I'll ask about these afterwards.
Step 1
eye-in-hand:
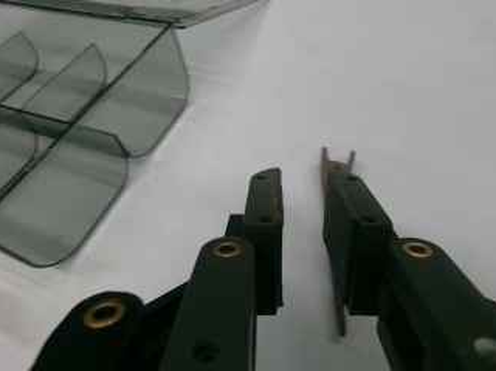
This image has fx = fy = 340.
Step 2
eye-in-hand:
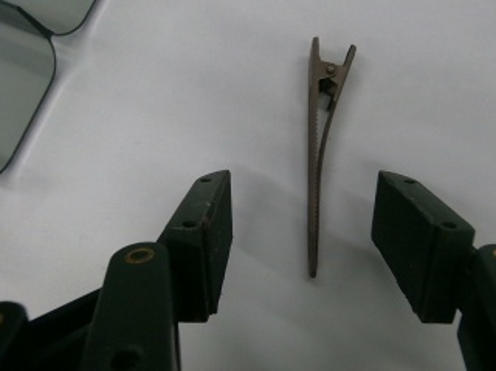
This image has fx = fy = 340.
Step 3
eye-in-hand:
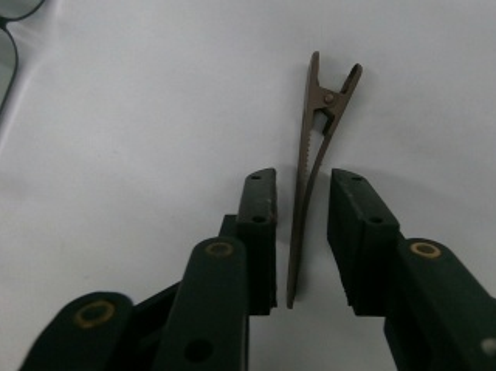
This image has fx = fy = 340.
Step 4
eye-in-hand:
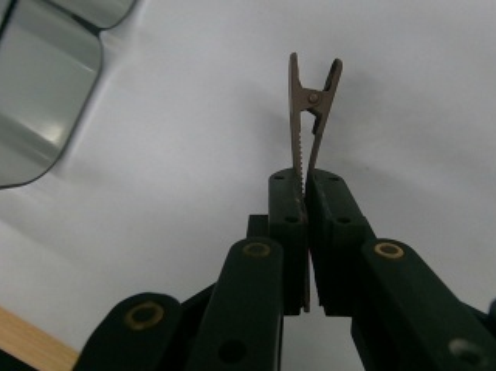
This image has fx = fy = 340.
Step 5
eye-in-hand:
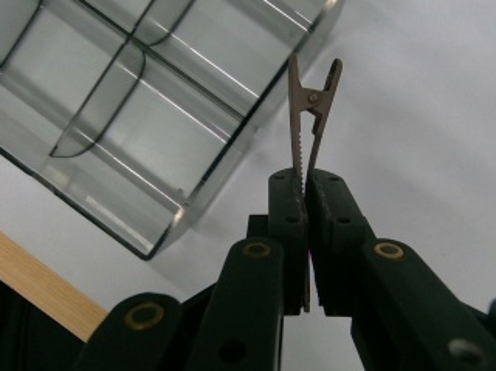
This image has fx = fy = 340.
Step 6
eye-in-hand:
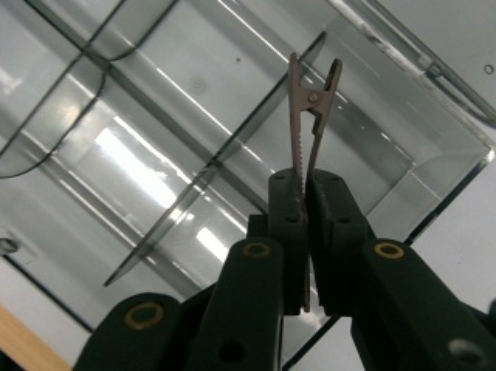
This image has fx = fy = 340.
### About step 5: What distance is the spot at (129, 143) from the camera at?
about 165 mm

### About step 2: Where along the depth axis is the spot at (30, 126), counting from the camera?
about 131 mm

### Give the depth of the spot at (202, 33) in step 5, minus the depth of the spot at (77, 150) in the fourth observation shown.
22 mm

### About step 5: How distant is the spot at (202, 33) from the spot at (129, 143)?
about 62 mm

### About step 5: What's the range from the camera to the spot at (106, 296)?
about 173 mm

